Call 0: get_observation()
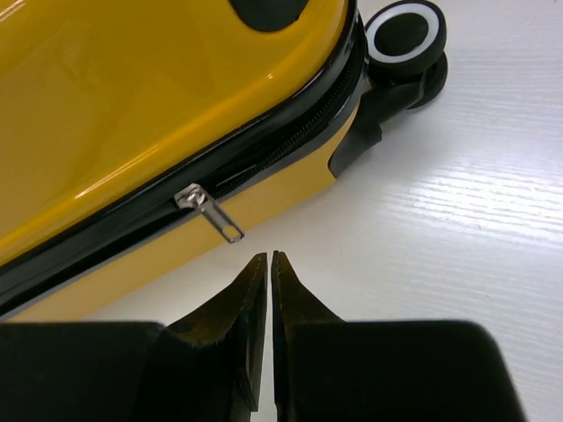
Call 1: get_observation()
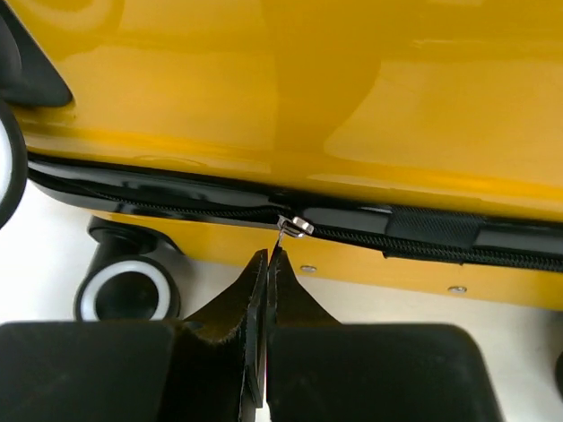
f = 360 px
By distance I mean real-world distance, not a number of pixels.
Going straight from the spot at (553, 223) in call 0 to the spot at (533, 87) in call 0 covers 3.8 inches.
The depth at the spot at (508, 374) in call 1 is 8.2 inches.
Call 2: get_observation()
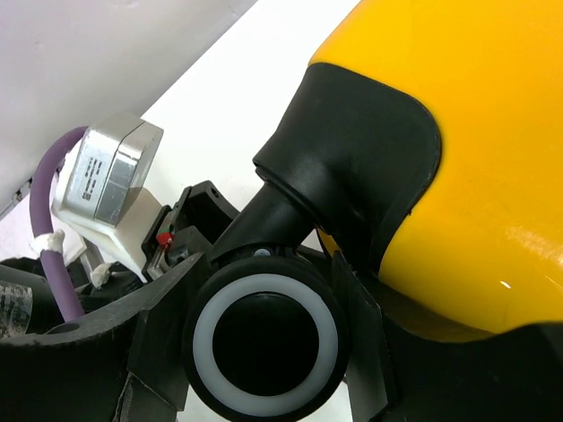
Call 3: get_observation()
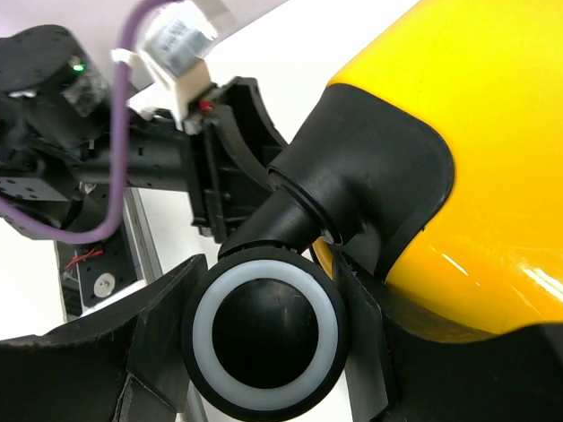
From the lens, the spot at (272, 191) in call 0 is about 8.7 inches away.
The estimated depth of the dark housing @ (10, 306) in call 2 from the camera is 6.1 inches.
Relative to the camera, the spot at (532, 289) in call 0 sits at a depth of 8.5 inches.
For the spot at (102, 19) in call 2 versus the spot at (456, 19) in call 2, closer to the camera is the spot at (456, 19) in call 2.
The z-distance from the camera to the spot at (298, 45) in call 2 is 18.3 inches.
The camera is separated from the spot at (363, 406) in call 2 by 3.7 inches.
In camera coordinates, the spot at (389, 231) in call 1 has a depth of 5.5 inches.
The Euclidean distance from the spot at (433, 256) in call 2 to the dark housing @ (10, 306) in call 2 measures 6.9 inches.
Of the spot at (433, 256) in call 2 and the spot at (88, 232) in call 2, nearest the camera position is the spot at (433, 256) in call 2.
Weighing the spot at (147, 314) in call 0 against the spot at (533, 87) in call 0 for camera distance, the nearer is the spot at (533, 87) in call 0.
